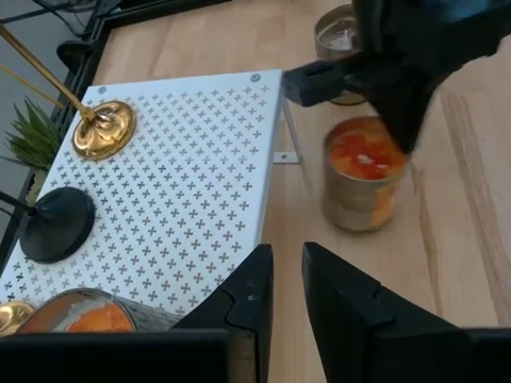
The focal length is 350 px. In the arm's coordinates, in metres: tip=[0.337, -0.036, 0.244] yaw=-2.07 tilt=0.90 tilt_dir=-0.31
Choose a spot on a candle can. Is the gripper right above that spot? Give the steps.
Candle can: at (359, 196)
Spot straight below the gripper: (324, 347)
Offset right in the picture ≈ 0.046 m
Offset up in the picture ≈ 0.117 m
Picture right, in the arm's axes = (cos(yaw), sin(yaw)) = (cos(-2.07), sin(-2.07)) = (-0.479, -0.878)
Picture up, in the arm's axes = (-sin(yaw), cos(yaw)) = (0.878, -0.479)
Move = offset right × picture right + offset up × picture up = 0.046 × (-0.479, -0.878) + 0.117 × (0.878, -0.479) = (0.081, -0.096) m
New position = tip + move = (0.337, -0.036) + (0.081, -0.096) = (0.418, -0.132) m
Length of the move = √(0.081² + (-0.096)²) = 0.126 m
Lined up (within 0.02 m)? 0.126 ≥ 0.02, so no
